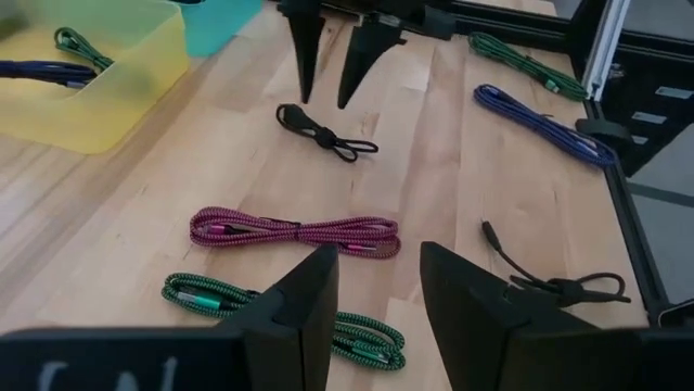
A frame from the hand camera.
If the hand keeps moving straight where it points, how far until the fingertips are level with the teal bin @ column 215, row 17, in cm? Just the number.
37.8
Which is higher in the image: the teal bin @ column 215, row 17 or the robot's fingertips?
the teal bin @ column 215, row 17
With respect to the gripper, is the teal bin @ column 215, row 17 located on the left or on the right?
left
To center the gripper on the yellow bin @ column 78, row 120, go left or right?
left
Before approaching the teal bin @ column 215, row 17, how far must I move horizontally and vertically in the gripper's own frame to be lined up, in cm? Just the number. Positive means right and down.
-17.6, -11.8
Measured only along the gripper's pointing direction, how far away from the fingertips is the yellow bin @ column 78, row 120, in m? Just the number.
0.201
